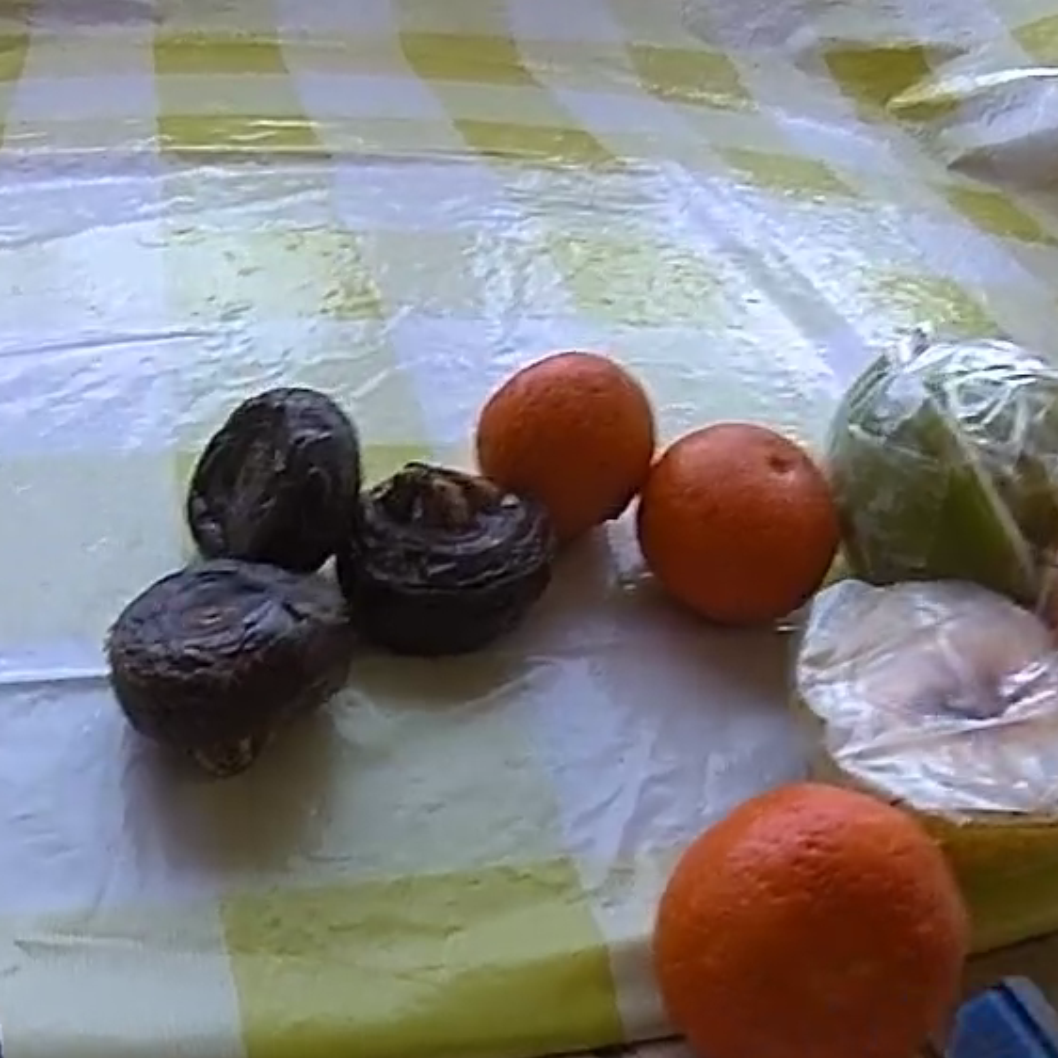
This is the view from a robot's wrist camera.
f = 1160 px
> If the robot must leave behind whichever item appears nearer the top of the photo, which of the smaller orange at (563, 433) or the large round orange at (816, 917) does it take?
A) the smaller orange
B) the large round orange
B) the large round orange
> Would the large round orange at (816, 917) need a longer hook than the smaller orange at (563, 433) to pull it in to the camera?
A) no
B) yes
A) no
> Which way in the image would the large round orange at (816, 917) need to slide to cover the smaller orange at (563, 433), left or right?
A) left
B) right
A) left
> To make 'the smaller orange at (563, 433) is ___ the camera than the large round orange at (816, 917)' true, which would you put in the blank, farther from or closer to?
A) closer to
B) farther from
B) farther from
> Trading the positions of the large round orange at (816, 917) and the smaller orange at (563, 433), which of them, the large round orange at (816, 917) or the smaller orange at (563, 433), moves to the right?
A) the smaller orange
B) the large round orange
A) the smaller orange
